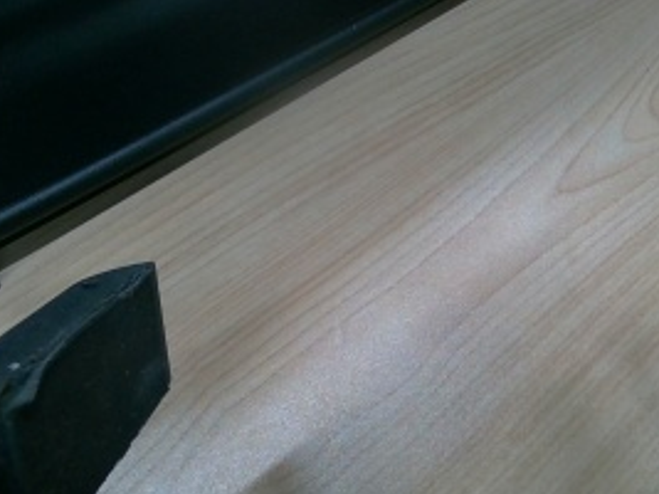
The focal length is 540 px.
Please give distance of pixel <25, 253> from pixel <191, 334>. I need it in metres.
0.081 metres
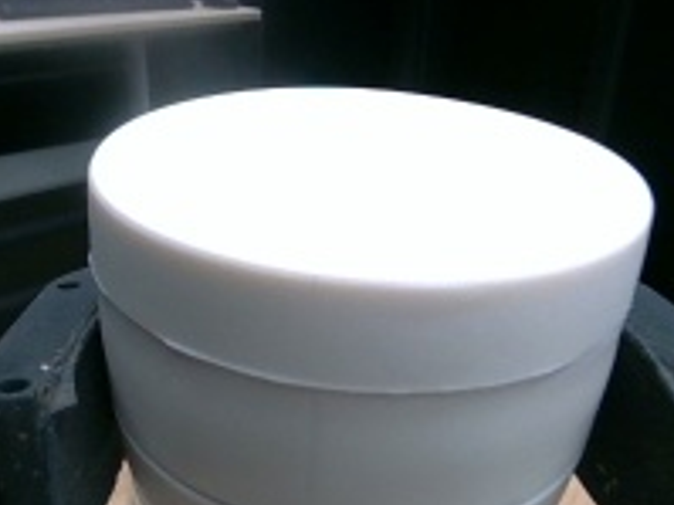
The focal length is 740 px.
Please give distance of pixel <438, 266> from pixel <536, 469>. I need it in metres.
0.026 metres
